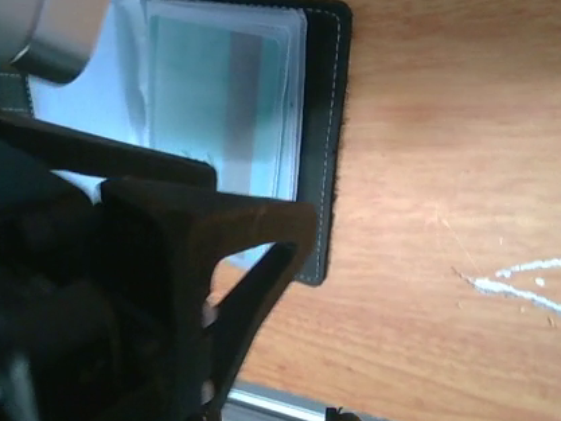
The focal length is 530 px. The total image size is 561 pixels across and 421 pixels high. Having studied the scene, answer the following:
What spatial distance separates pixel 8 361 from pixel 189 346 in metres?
0.04

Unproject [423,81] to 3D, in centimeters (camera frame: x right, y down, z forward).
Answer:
(4.4, -3.9, 16.6)

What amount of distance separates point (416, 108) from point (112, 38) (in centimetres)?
11.7

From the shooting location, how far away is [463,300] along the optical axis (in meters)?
0.18

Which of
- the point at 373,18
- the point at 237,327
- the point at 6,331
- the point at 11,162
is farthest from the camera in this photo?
the point at 373,18

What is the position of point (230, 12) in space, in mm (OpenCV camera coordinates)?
(-16, -65, 179)

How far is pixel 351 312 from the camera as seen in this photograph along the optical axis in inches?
8.29

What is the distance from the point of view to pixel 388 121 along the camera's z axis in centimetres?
17.6

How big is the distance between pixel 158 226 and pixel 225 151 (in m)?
0.12

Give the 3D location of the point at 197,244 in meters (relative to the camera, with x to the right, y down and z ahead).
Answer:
(-0.014, 0.006, 0.091)

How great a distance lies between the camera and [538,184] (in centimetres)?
16.0

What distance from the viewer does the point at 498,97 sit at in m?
0.16

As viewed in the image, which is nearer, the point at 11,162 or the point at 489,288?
the point at 11,162

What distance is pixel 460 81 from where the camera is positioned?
6.32 inches

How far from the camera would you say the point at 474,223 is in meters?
0.17

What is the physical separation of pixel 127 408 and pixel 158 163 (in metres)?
0.09

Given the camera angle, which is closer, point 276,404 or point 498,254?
point 498,254

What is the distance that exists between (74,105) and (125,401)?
17.8 cm

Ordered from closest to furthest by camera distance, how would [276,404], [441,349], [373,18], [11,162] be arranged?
[11,162] → [373,18] → [441,349] → [276,404]

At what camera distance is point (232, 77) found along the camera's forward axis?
18.5cm

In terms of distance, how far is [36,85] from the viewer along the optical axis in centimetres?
23.7

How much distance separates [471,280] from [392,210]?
0.04 meters

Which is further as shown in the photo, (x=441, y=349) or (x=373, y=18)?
(x=441, y=349)
